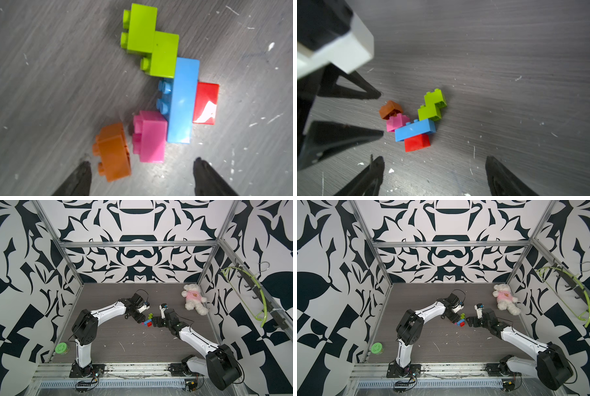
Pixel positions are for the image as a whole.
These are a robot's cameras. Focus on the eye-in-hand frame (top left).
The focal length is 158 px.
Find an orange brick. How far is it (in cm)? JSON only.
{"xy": [112, 152], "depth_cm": 11.6}
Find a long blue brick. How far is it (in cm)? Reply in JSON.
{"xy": [182, 102], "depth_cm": 12.1}
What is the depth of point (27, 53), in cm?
13.4
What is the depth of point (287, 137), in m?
0.17
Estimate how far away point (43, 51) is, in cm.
13.5
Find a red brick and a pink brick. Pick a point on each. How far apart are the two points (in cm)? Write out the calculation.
Red brick: pixel (206, 103), depth ≈ 12.7 cm
Pink brick: pixel (151, 136), depth ≈ 12.0 cm
Offset in the image plane ≈ 5.0 cm
Depth offset = 12.7 − 12.0 = 0.7 cm
Total distance = √(offset in the image plane² + depth offset²) = √(5.0² + 0.7²) = 5.0 cm
